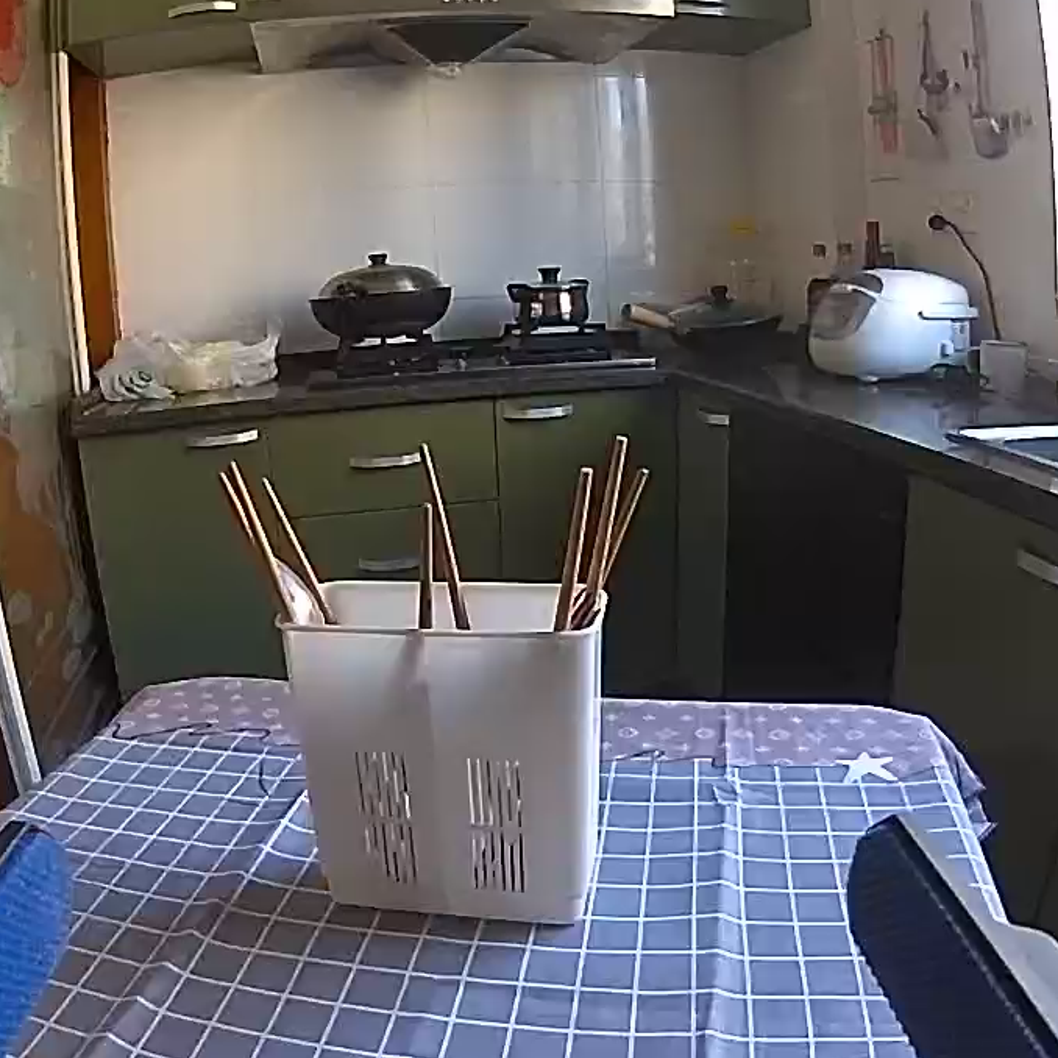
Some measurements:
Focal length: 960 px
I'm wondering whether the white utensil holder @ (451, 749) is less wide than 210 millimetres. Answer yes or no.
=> Yes
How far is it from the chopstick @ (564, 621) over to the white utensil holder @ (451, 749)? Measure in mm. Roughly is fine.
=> Approx. 77 millimetres
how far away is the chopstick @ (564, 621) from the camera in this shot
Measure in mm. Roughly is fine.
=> Approx. 407 millimetres
